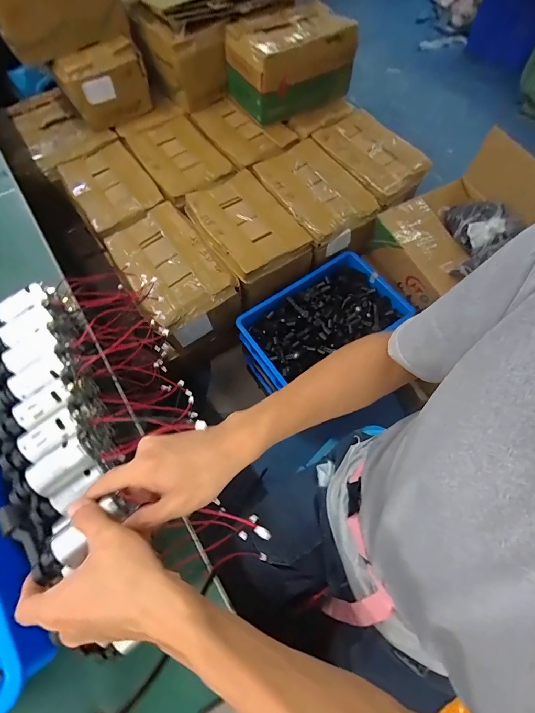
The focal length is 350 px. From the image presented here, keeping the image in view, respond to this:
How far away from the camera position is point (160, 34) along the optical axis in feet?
3.350

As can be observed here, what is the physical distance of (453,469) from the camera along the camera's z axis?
245 mm

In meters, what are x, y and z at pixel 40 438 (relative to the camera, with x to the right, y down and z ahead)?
(-0.231, 0.084, 0.353)

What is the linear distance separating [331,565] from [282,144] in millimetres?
1220

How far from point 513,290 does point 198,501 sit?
280 millimetres

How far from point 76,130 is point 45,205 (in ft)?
0.918

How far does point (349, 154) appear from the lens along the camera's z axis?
1049 millimetres

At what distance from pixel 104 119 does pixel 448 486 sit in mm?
1393

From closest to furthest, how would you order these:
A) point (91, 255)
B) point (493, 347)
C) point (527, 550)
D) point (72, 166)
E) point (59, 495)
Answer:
point (527, 550), point (493, 347), point (59, 495), point (72, 166), point (91, 255)

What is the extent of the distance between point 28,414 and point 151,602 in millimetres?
242

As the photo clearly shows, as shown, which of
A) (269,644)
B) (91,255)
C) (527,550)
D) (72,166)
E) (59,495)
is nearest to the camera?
(527,550)

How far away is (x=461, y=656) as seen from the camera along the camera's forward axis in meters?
0.284

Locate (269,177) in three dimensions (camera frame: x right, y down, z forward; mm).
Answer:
(7, -532, 1032)

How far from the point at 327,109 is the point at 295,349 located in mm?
722

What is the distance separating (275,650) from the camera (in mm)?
252

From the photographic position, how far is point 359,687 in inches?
10.40

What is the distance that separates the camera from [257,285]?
3.232 ft

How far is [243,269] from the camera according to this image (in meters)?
0.913

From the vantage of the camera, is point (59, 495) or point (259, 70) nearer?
point (59, 495)

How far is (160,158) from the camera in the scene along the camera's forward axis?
1.091m

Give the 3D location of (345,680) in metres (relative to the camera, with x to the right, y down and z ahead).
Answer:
(0.059, 0.245, 0.264)

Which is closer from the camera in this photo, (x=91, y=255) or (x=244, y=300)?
(x=244, y=300)

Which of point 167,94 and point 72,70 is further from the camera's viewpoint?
point 167,94
